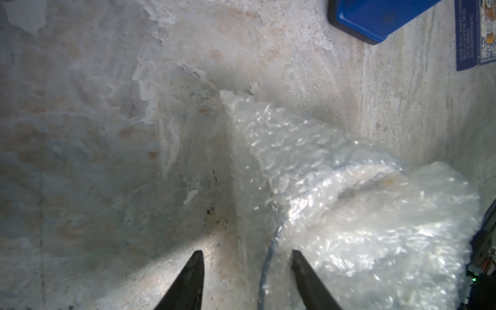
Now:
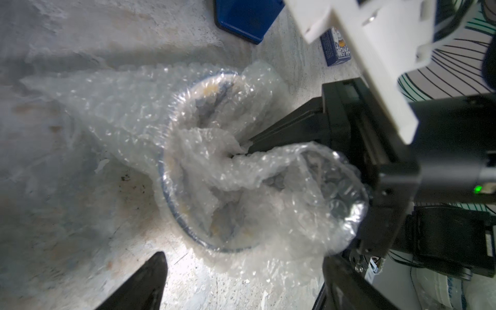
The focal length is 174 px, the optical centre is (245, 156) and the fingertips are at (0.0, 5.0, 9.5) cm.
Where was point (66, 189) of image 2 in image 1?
[157, 220]
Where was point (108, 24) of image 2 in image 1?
[213, 27]
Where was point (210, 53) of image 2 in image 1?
[316, 59]
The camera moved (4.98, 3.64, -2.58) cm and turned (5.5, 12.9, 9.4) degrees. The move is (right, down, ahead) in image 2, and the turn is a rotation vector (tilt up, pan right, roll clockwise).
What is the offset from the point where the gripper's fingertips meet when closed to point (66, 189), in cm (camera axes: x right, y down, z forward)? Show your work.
Match in image 1: (157, 220)
Lens distortion: small
Without the rotation = (157, 220) rotated by (-5.5, -12.9, -9.4) degrees = (111, 272)
Disparity in y = 272 - 189 = 83 px
Pixels from centre = 272 - 156 = 116 px
Depth = (focal length × move down - pixels from centre × move ahead) / disparity = (174 × 3.64 - 116 × (-2.58)) / 83 = (633.36 - (-299.28)) / 83 = 932.64 / 83 = 11.2 cm
Right of the camera = (x - centre x) × depth / focal length = (66 - 245) × 11.2 / 174 = -11.5 cm
Down from the camera = (y - centre y) × depth / focal length = (189 - 156) × 11.2 / 174 = 2.1 cm
From the fingertips = (right, down, depth) - fingertips = (-11.5, 2.1, 11.2) - (0.0, 5.0, 9.5) = (-11.5, -2.9, 1.7) cm
Would the fingertips close on that exact spot? no
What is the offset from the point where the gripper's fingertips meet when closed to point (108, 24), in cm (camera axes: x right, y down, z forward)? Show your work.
Match in image 1: (213, 27)
Lens distortion: small
Without the rotation = (213, 27) rotated by (-5.5, -12.9, -9.4) degrees = (153, 52)
Disparity in x = 153 - 108 = 45 px
Pixels from centre = 153 - 245 = -92 px
Depth = (focal length × move right - pixels from centre × move ahead) / disparity = (174 × 4.98 - (-92) × (-2.58)) / 45 = (866.52 - 237.36) / 45 = 629.16 / 45 = 14.0 cm
Right of the camera ≈ -11.1 cm
Down from the camera ≈ -10.0 cm
From the fingertips = (right, down, depth) - fingertips = (-11.1, -10.0, 14.0) - (0.0, 5.0, 9.5) = (-11.1, -15.0, 4.5) cm
Would the fingertips close on that exact spot? no
